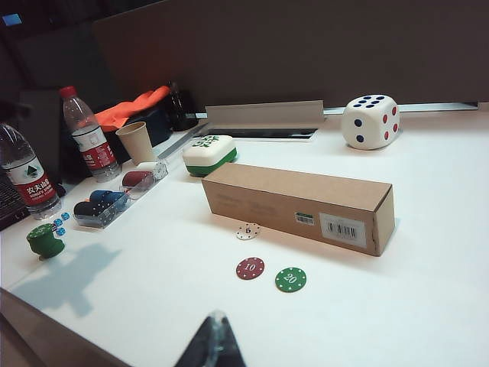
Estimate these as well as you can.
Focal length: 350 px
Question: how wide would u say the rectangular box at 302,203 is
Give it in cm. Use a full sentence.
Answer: The estimated width of the rectangular box at 302,203 is 9.2 cm.

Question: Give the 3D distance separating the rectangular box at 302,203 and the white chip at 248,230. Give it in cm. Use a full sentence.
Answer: Taking depth into account, the rectangular box at 302,203 and the white chip at 248,230 are 11.3 cm apart.

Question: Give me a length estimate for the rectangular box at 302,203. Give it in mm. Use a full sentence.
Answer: The longest visible dimension of the rectangular box at 302,203 is 292 mm.

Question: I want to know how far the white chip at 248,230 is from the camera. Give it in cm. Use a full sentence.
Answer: The white chip at 248,230 sits 53.4 cm from the camera.

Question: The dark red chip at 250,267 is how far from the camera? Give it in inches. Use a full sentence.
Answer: Measured from the camera, the dark red chip at 250,267 is 18.2 in away.

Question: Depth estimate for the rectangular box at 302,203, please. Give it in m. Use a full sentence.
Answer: The z-distance from the camera to the rectangular box at 302,203 is 0.459 m.

